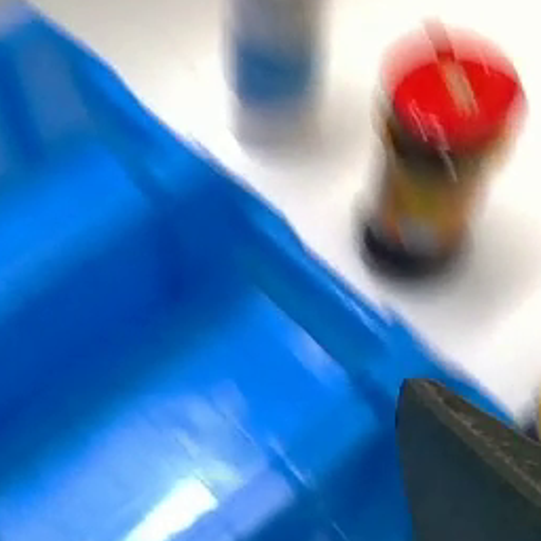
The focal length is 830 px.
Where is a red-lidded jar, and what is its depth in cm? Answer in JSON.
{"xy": [451, 108], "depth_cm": 39.4}
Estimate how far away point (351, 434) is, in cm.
33.7
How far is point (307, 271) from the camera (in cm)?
44.6
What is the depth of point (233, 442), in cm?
45.2
